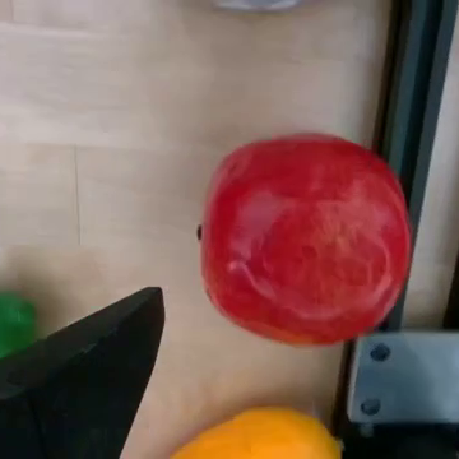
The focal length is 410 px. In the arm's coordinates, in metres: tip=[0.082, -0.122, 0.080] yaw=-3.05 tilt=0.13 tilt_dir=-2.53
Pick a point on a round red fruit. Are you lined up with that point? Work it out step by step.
Round red fruit: pixel (306, 240)
Spot straight below the gripper: (302, 279)
Offset right in the image ≈ 0.001 m
Offset up in the image ≈ 0.012 m
Image right, in the arm's axes = (cos(yaw), sin(yaw)) = (cos(-3.05), sin(-3.05)) = (-0.996, -0.091)
Image up, in the arm's axes = (-sin(yaw), cos(yaw)) = (0.091, -0.996)
Move = offset right × image right + offset up × image up = 0.001 × (-0.996, -0.091) + 0.012 × (0.091, -0.996) = (0.000, -0.012) m
New position = tip + move = (0.082, -0.122) + (0.000, -0.012) = (0.082, -0.134) m
Distance to move = √(0.000² + (-0.012)²) = 0.012 m
Lined up (within 0.02 m)? 0.012 < 0.02, so yes
